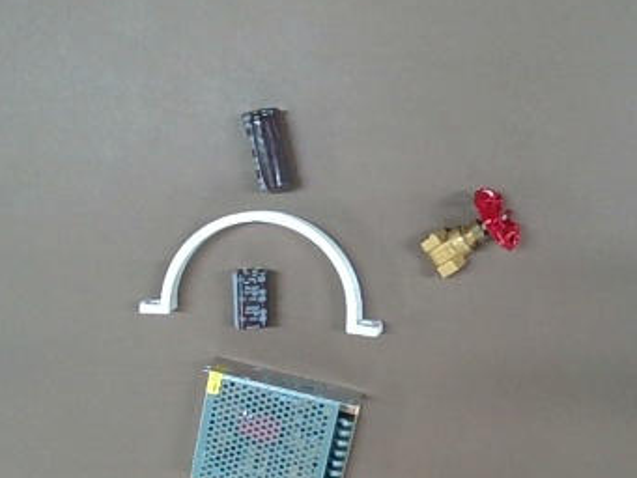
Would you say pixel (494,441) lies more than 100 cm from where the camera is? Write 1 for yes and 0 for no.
0
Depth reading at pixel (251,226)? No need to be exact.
Approximately 61 cm
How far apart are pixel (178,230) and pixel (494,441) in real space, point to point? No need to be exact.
Approximately 32 cm
